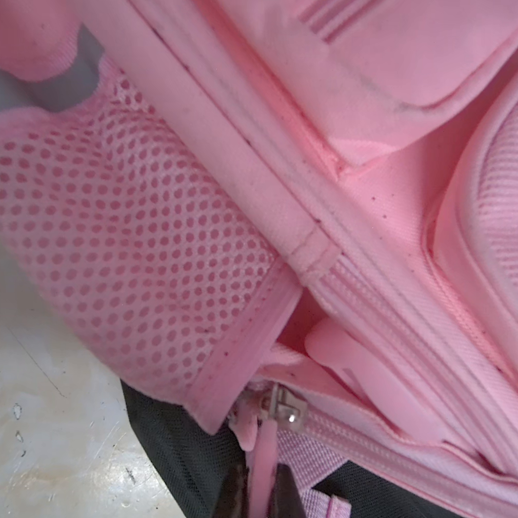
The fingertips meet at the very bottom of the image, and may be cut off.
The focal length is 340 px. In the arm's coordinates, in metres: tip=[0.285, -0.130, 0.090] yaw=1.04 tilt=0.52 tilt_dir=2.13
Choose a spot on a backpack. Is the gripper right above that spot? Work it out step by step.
Backpack: at (378, 226)
Spot straight below the gripper: (249, 489)
Error right in the picture ≈ 0.031 m
Error up in the picture ≈ 0.067 m
Picture right, in the arm's axes = (cos(yaw), sin(yaw)) = (cos(1.04), sin(1.04)) = (0.506, 0.862)
Picture up, in the arm's axes = (-sin(yaw), cos(yaw)) = (-0.862, 0.506)
Move = error right · picture right + error up · picture up = 0.031 · (0.506, 0.862) + 0.067 · (-0.862, 0.506) = (-0.042, 0.061) m
Target = tip + move = (0.285, -0.130) + (-0.042, 0.061) = (0.243, -0.069) m
Distance to move = √((-0.042)² + 0.061²) = 0.074 m
Lined up (within 0.02 m)? 0.074 ≥ 0.02, so no
